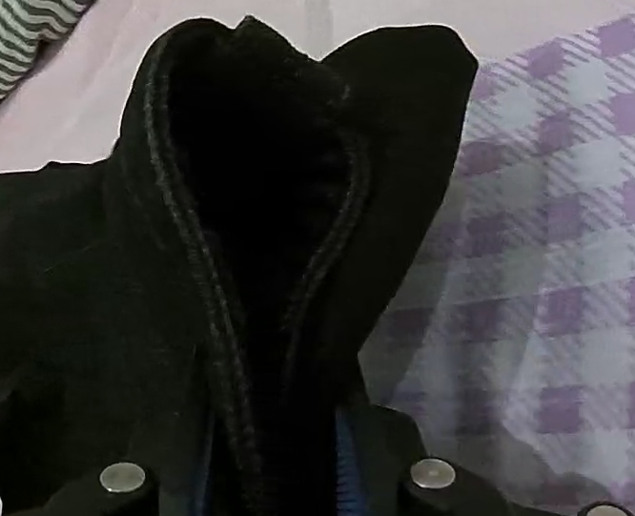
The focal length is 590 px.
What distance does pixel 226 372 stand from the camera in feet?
0.317

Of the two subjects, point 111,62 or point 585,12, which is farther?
point 111,62

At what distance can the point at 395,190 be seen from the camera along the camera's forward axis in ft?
0.405

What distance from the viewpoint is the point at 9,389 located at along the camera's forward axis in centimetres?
22.0

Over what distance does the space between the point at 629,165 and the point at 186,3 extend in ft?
0.973

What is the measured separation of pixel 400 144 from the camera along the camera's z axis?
0.425ft

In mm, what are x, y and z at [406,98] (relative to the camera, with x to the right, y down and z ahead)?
(22, -38, 136)

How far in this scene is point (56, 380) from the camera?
22.7 cm

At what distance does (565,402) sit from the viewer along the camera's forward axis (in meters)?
0.142

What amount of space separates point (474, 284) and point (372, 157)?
64mm

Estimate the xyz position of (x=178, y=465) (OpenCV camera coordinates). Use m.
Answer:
(-0.021, 0.032, 0.084)

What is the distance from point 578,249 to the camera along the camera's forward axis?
0.150 m

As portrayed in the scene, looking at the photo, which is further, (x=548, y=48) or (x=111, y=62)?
(x=111, y=62)

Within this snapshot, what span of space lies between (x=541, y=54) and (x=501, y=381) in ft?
0.329

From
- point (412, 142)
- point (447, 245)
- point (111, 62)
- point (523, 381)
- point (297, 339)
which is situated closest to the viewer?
point (297, 339)

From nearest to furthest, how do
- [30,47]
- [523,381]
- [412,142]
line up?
[412,142], [523,381], [30,47]

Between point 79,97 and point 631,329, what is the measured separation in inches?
16.58

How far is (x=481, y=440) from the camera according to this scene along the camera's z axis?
0.509 feet

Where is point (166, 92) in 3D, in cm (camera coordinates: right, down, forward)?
(-2.7, -3.0, 10.0)

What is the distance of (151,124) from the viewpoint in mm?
100

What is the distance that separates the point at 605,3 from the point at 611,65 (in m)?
0.023

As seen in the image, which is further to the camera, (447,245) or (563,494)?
(447,245)

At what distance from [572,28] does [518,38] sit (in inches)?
0.77
